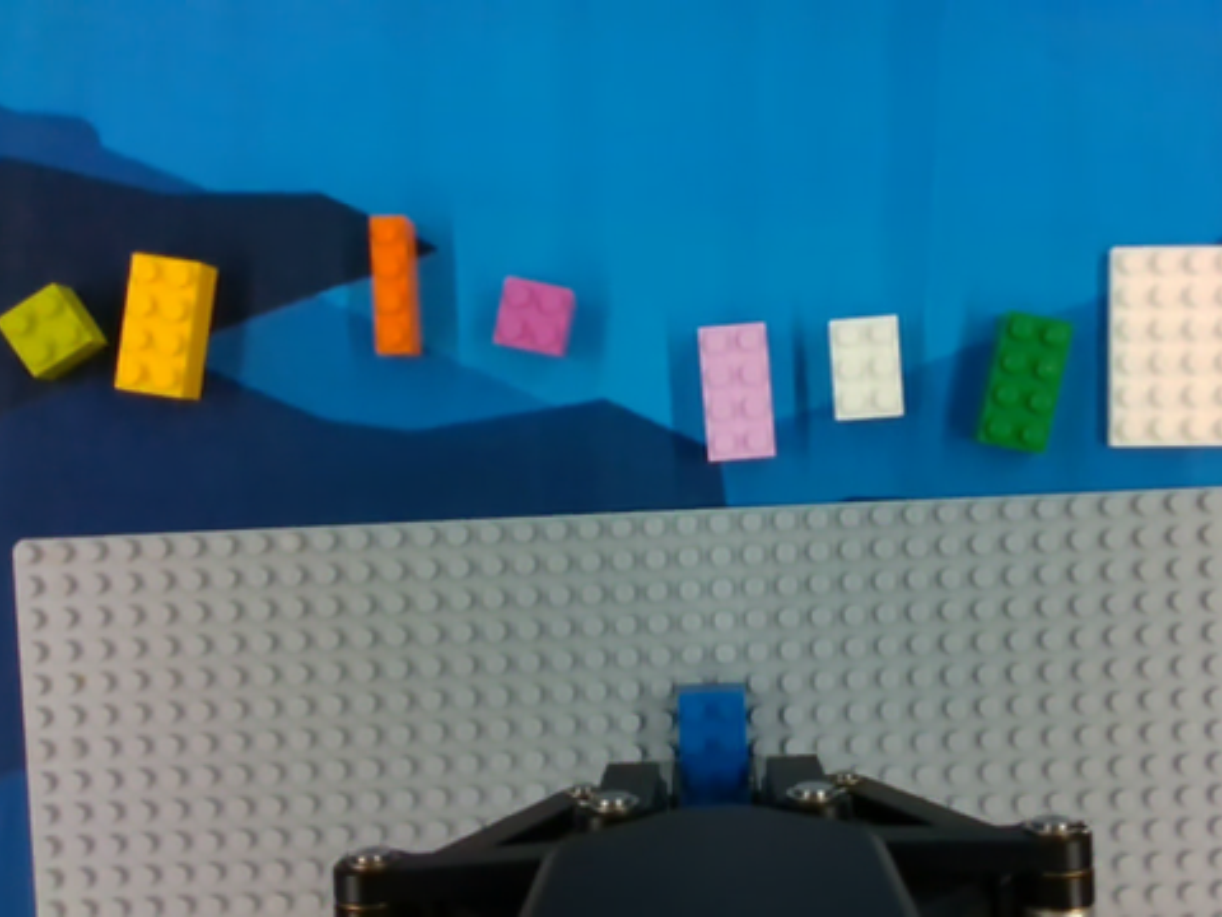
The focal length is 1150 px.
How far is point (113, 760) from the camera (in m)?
0.29
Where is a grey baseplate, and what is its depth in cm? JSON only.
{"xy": [1174, 689], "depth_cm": 28.5}
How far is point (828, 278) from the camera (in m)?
0.28
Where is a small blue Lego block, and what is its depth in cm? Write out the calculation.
Location: (714, 729)
Opposite edges: (675, 746), (748, 742)
Span in pixels = sqrt((748 - 675)**2 + (746 - 742)**2) = 73 px
Actual span ~ 1.7 cm
Depth = focal length * actual span / span in pixels = 1150 * 1.7 / 73 = 26.8 cm
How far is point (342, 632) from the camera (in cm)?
28.4
